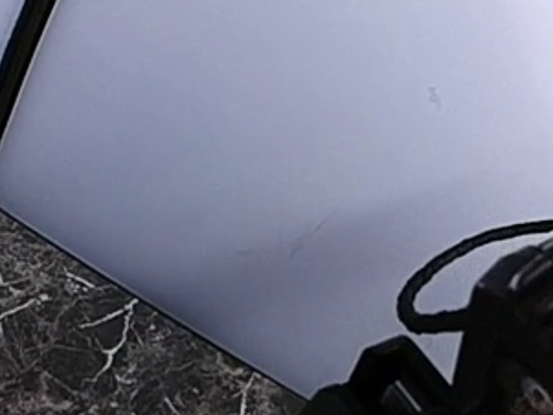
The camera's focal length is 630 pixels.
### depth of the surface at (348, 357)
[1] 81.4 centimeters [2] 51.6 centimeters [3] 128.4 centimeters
[1]

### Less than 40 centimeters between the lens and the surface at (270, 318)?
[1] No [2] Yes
[1]

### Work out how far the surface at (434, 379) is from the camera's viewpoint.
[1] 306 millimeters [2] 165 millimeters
[2]

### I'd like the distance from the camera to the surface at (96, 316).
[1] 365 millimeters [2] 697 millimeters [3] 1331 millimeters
[2]

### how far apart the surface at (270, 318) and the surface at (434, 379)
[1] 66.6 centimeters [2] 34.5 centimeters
[1]

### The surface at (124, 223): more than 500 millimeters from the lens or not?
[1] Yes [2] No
[1]

